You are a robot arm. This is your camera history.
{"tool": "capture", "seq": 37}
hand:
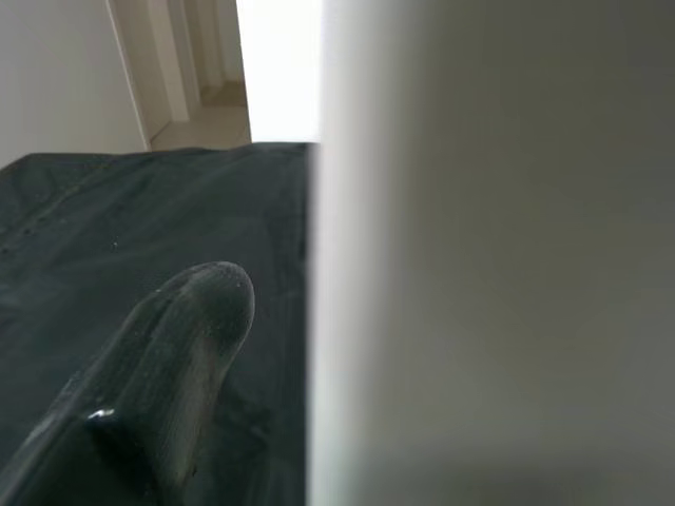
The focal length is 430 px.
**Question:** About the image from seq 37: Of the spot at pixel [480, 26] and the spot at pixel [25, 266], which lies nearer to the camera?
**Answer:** spot at pixel [480, 26]

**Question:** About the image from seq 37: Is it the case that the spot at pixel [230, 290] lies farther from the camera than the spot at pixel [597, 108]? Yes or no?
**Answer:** Yes

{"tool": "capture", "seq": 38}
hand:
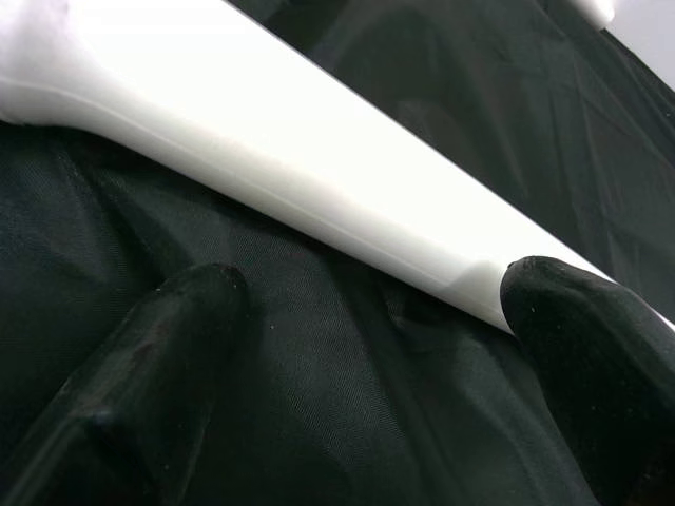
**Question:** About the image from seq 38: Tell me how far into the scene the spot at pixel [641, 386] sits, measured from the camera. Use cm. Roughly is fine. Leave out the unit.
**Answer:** 6

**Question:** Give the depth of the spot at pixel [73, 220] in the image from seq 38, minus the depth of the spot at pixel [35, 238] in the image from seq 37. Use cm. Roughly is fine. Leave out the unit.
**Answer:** -30

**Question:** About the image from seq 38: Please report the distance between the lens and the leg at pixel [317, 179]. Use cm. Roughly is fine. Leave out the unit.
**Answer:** 10

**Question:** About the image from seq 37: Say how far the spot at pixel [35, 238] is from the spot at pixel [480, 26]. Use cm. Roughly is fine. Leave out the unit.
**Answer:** 45

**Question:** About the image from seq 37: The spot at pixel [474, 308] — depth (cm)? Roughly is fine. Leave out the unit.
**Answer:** 7

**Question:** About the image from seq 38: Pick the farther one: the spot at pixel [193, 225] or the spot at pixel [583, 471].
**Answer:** spot at pixel [193, 225]

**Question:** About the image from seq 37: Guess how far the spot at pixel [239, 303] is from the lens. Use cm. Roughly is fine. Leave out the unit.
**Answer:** 9

